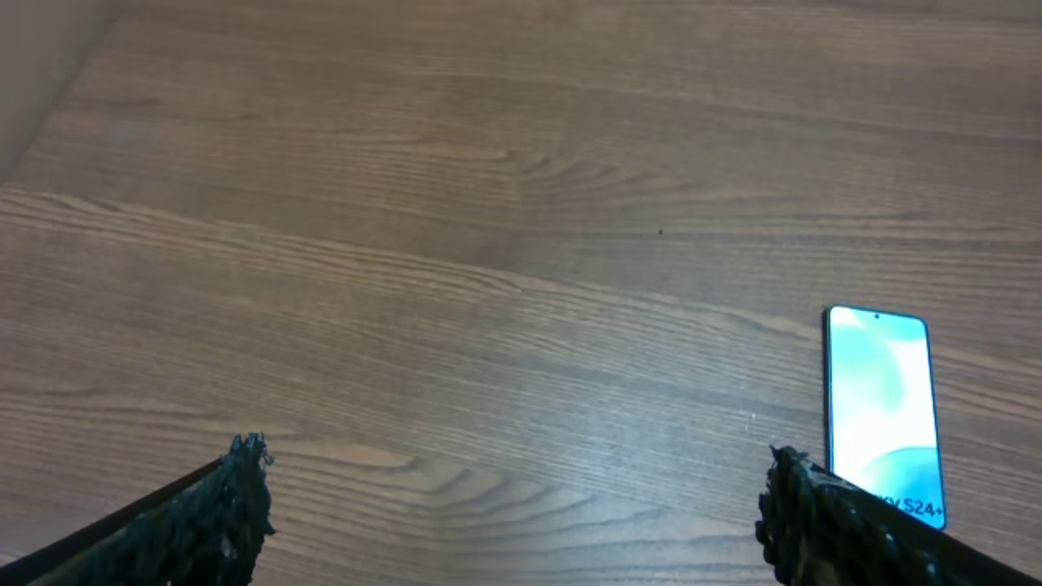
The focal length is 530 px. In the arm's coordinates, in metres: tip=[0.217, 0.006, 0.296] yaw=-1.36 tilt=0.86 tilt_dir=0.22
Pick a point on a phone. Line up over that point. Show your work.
Phone: at (881, 407)
Going straight down, the gripper lands at: (522, 510)
Offset right in the picture ≈ 0.267 m
Offset up in the picture ≈ 0.073 m
Picture right, in the arm's axes = (cos(yaw), sin(yaw)) = (cos(-1.36), sin(-1.36)) = (0.209, -0.978)
Picture up, in the arm's axes = (-sin(yaw), cos(yaw)) = (0.978, 0.209)
Move = offset right × picture right + offset up × picture up = 0.267 × (0.209, -0.978) + 0.073 × (0.978, 0.209) = (0.127, -0.246) m
New position = tip + move = (0.217, 0.006) + (0.127, -0.246) = (0.344, -0.240) m
Length of the move = √(0.127² + (-0.246)²) = 0.277 m
Lined up before the move (within 0.02 m)? 0.277 ≥ 0.02, so no
